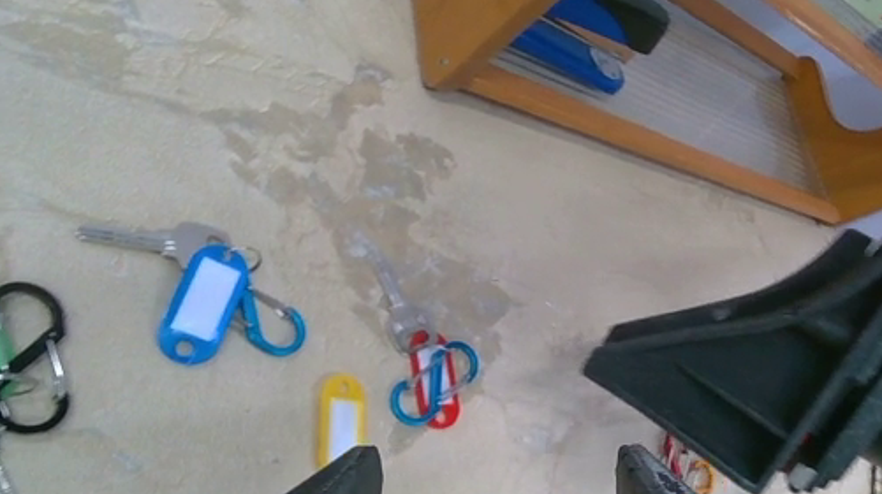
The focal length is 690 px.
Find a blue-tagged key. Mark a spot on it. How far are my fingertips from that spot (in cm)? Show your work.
Where the fingertips would meet: pixel (497, 462), depth ≈ 14.8 cm
Blue-tagged key: pixel (215, 280), depth ≈ 26.4 cm
Forward = object depth − fingertip depth = 26.4 − 14.8 = 11.6 cm
Right of the fingertips ≈ -11.6 cm
Down from the fingertips ≈ -5.1 cm
Straight-line distance = √(forward² + right² + down²) = √(11.6² + (-11.6)² + (-5.1)²) = 17.2 cm
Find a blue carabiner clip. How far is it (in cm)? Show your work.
Pixel: (254, 333)
Opposite edges: (242, 311), (303, 342)
Size in pixels = √((303 − 242)² + (342 − 311)²) = 68 px
Physical size ≈ 2.7 cm
Distance = focal length × physical size / size in pixels = 690 × 2.7 / 68 = 27.4 cm
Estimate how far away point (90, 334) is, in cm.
24.1
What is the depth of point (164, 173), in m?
0.27
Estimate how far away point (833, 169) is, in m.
0.69
